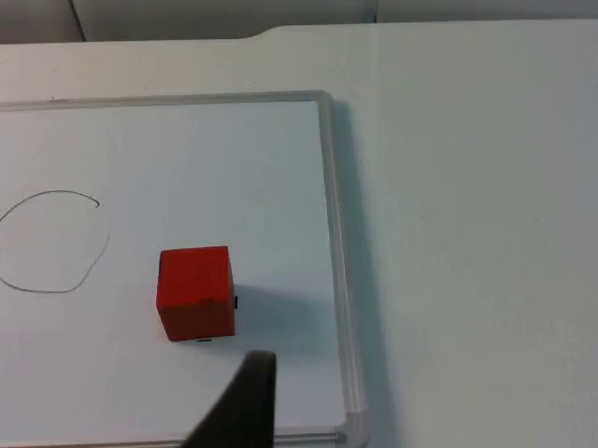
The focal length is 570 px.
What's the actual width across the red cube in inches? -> 2.0 inches
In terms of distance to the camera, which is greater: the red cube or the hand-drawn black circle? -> The hand-drawn black circle
